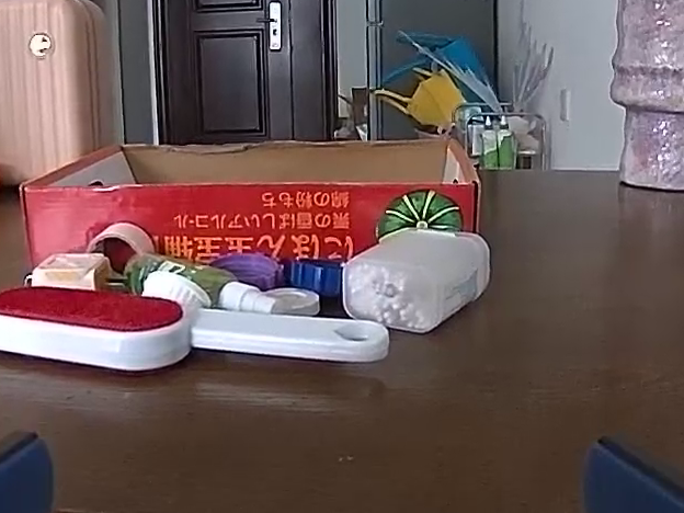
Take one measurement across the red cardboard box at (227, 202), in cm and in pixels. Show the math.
Actual size ~ 32.7 cm
Endpoints: (22, 207), (477, 196)
Apparent size = sqrt((477 - 22)**2 + (207 - 196)**2) = 455 px
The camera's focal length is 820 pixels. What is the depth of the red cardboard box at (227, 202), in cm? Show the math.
Depth = focal length * actual size / apparent size = 820 * 32.7 / 455 = 58.9 cm
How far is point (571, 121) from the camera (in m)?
2.182
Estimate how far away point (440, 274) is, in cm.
47.5
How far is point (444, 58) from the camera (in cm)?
296.7
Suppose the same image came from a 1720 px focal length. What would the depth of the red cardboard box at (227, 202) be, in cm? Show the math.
Depth = focal length * actual size / apparent size = 1720 * 32.7 / 455 = 123.6 cm
